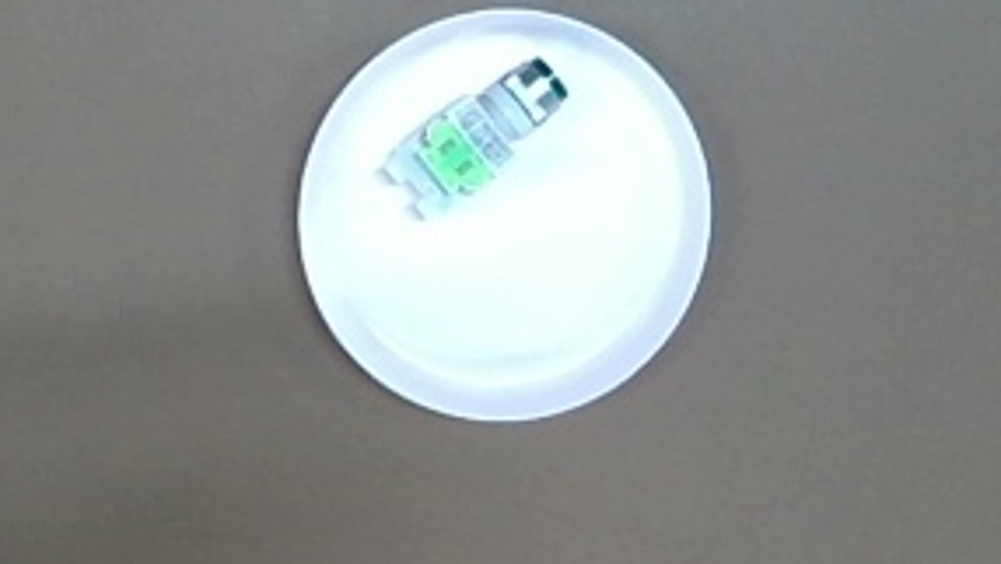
**To pick up the plate, how wide is it across? [millimetres] Return JSON.**
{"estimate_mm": 186}

**Give me the range from the camera to the plate. [millimetres] Return JSON.**
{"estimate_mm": 628}

